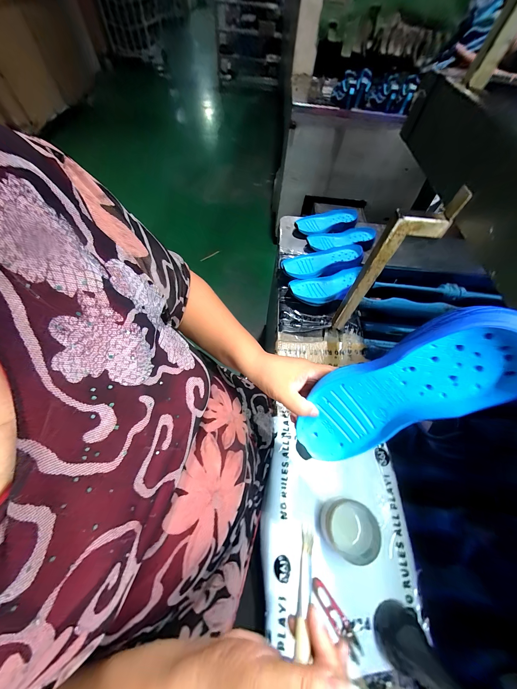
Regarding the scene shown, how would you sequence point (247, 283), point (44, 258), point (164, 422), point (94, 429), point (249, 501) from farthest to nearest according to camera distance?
1. point (247, 283)
2. point (249, 501)
3. point (164, 422)
4. point (94, 429)
5. point (44, 258)

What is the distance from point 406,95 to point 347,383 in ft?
5.372

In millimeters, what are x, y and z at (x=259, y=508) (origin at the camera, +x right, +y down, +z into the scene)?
(3, 330, 452)

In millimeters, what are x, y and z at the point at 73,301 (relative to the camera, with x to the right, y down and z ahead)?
(-124, -29, 151)

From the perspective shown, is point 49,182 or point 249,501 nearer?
point 49,182

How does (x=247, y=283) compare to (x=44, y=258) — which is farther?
(x=247, y=283)

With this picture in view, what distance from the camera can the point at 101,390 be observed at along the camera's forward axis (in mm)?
164

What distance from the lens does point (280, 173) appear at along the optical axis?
203.9cm

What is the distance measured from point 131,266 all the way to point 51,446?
0.481 feet

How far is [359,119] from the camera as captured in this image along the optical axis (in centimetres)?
117.0

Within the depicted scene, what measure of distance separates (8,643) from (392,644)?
473mm

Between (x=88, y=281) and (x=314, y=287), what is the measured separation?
1.926 ft

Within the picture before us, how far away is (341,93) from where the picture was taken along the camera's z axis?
3.649 ft

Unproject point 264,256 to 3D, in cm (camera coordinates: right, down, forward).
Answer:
(5.2, -75.0, 191.1)

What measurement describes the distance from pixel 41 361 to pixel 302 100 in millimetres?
1606

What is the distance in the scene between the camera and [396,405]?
24.3 cm

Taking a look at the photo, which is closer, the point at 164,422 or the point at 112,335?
the point at 112,335

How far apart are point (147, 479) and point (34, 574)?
7.2 cm

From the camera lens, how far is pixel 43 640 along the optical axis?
13.6 cm

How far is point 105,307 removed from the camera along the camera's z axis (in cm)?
16.1

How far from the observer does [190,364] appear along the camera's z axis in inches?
9.54

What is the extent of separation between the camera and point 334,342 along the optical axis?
1.986ft

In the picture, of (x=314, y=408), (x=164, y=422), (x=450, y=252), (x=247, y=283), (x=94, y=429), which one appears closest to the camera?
(x=94, y=429)
